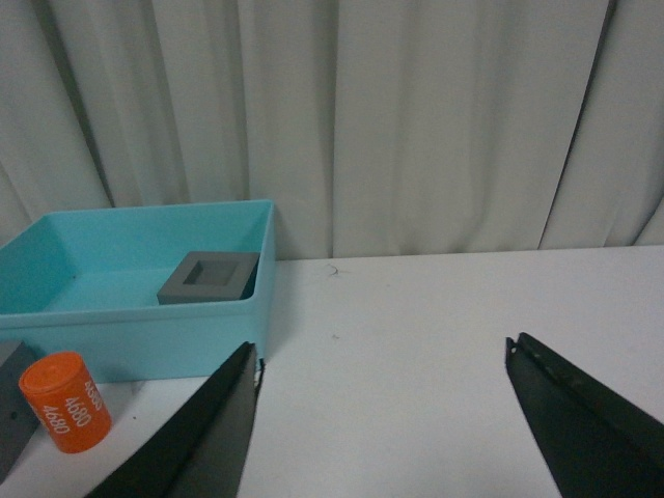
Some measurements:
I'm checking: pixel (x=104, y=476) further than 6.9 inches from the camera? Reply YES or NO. YES
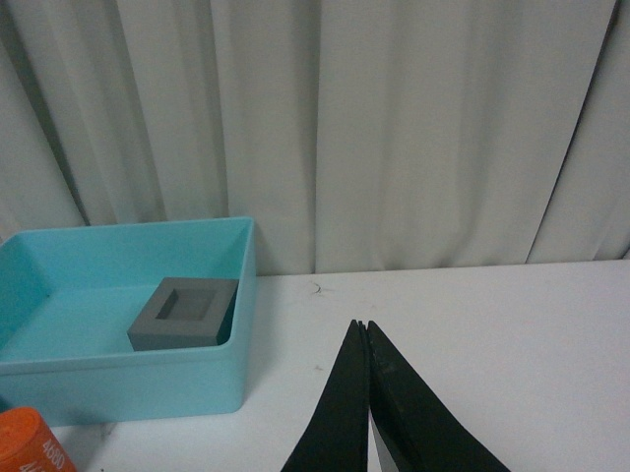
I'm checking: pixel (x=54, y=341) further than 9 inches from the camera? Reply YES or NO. YES
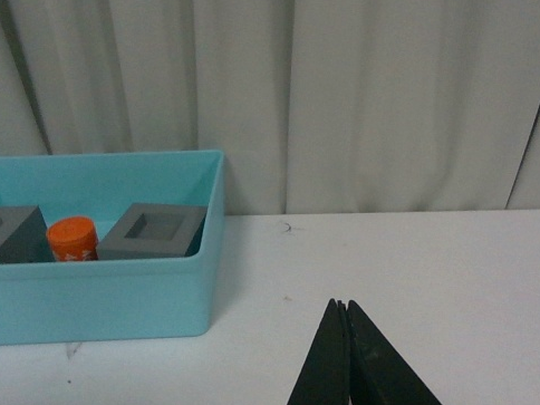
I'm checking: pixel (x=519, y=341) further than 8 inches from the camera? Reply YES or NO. YES
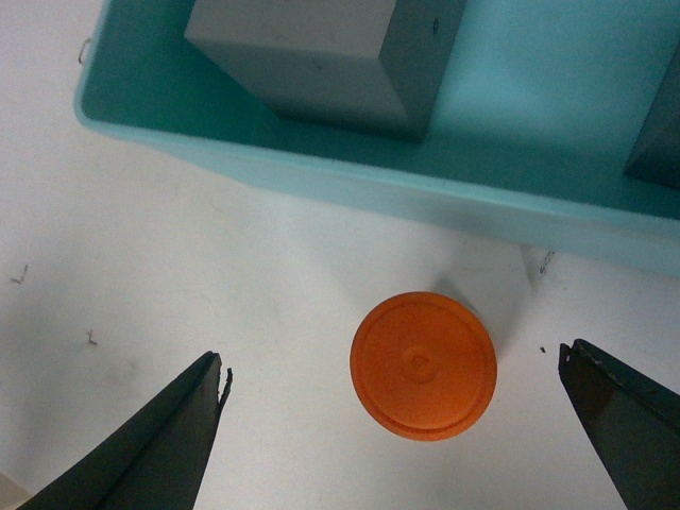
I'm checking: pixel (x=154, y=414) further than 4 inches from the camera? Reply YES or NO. NO
